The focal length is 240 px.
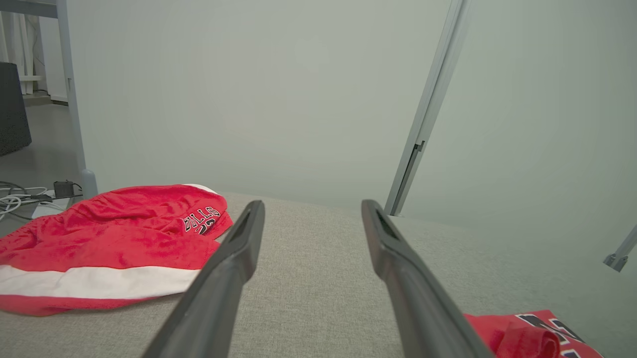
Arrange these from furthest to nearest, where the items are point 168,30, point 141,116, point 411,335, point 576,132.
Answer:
1. point 576,132
2. point 141,116
3. point 168,30
4. point 411,335

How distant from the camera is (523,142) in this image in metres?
0.765

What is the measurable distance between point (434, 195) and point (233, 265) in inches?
34.22

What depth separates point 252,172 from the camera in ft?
2.478

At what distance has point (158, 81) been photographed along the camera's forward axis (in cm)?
64.1

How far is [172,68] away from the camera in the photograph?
0.631 meters

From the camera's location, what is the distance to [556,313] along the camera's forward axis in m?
0.311

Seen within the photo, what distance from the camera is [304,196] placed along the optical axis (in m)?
0.796

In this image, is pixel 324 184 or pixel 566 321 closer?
pixel 566 321

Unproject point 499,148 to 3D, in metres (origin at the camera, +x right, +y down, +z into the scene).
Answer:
(0.585, -0.137, 0.772)

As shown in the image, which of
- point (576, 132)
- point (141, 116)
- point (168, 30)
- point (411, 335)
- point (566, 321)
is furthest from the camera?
point (576, 132)

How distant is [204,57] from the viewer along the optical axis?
0.626 meters

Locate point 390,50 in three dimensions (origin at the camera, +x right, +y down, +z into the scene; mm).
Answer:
(193, -378, 647)

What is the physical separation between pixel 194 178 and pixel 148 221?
18.13 inches

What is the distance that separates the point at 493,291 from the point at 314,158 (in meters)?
0.545

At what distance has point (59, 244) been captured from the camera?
0.262 m

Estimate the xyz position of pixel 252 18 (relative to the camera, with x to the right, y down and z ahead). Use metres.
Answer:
(-0.167, -0.433, 0.600)

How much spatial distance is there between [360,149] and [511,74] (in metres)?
0.487

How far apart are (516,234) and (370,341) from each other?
37.96 inches

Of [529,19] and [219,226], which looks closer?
[219,226]

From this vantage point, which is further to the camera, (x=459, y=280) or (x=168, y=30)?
(x=168, y=30)

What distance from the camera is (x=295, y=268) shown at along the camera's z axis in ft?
1.008

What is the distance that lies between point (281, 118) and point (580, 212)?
1141 millimetres
